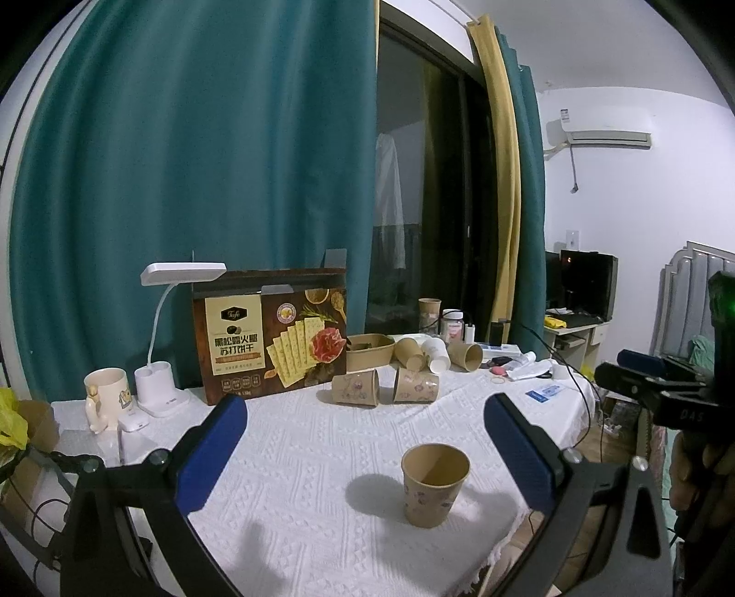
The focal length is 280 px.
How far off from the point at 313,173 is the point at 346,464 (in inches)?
25.27

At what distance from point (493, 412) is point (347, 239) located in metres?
0.66

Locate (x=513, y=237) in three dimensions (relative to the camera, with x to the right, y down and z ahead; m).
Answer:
(0.685, -0.347, 1.134)

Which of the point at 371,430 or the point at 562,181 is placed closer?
the point at 371,430

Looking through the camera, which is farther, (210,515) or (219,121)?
(219,121)

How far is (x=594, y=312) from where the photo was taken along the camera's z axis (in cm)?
146.2

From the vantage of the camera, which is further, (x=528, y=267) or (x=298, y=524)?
(x=528, y=267)

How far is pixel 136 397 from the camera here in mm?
437

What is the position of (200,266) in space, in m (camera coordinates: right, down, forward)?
(-0.252, -0.072, 0.381)

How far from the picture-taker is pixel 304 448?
402 millimetres

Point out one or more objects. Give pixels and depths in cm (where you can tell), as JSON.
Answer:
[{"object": "dark glass door", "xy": [427, 184]}, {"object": "yellow drape", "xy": [501, 184], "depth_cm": 109.0}]

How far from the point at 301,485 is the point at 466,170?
1.47m

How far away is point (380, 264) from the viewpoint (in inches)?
65.61

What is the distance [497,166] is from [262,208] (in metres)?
1.08

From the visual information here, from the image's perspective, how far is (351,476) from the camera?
344 millimetres

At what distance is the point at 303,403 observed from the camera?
54.5cm

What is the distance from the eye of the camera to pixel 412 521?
0.26 meters

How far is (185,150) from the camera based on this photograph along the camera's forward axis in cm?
43.9
